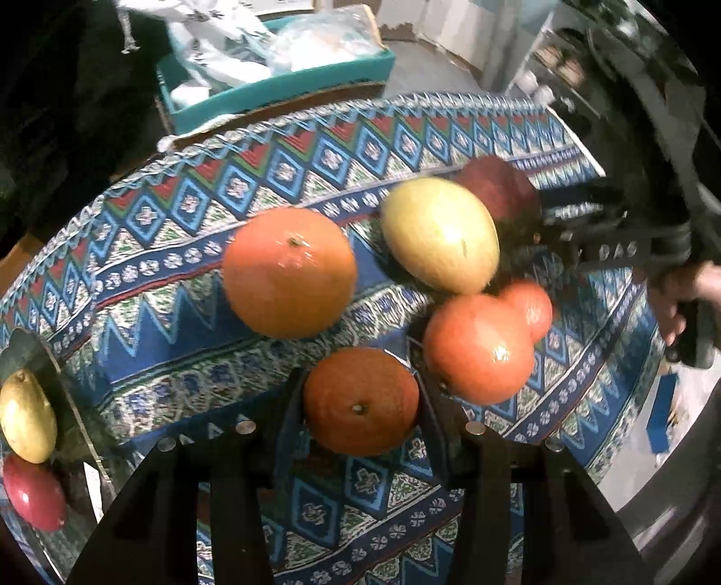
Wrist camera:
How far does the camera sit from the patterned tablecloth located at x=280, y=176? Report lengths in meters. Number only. 0.180
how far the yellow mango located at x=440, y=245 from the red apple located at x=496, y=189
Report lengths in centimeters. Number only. 7.6
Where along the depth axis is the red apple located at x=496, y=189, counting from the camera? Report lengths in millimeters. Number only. 160
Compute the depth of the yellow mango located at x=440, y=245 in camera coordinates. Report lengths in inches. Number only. 5.3
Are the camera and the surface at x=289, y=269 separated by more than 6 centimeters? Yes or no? yes
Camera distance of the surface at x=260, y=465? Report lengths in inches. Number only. 2.4
